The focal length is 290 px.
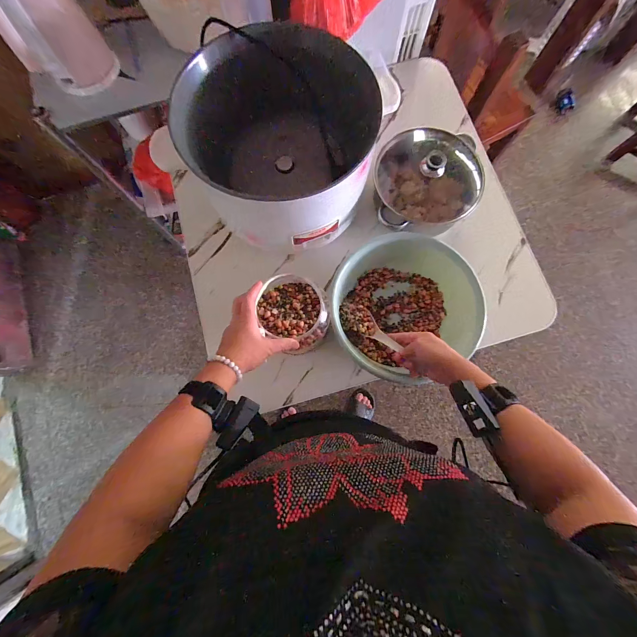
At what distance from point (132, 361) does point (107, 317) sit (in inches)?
10.20

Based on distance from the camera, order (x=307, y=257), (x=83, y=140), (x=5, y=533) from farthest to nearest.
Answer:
(x=5, y=533) → (x=83, y=140) → (x=307, y=257)

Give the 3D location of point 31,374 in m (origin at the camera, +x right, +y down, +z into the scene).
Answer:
(-1.318, 0.255, 1.338)

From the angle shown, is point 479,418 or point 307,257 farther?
point 307,257

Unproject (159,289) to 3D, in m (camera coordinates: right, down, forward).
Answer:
(-0.774, -0.141, 1.424)

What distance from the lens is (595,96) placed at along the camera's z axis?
1.771 m

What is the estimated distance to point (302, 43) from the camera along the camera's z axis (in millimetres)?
533

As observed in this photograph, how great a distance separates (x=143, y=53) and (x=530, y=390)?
6.128ft

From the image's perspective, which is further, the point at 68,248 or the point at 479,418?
the point at 68,248

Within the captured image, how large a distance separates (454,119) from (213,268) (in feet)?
2.432

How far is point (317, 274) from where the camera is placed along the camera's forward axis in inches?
28.85

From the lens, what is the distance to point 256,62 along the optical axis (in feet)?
1.753

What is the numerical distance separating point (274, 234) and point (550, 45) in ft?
6.802

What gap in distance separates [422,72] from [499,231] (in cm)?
50.3

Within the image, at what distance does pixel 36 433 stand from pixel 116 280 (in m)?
0.762

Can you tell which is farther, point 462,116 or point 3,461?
point 3,461

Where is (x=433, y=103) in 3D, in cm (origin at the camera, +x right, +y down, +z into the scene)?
(31.3, -58.6, 79.6)

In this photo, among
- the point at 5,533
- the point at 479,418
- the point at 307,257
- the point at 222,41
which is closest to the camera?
the point at 479,418

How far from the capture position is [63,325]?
141.4 centimetres

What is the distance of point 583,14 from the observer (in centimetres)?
138.3

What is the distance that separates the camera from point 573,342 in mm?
1401

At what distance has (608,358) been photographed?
138.1cm

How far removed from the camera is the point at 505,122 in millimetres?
1228
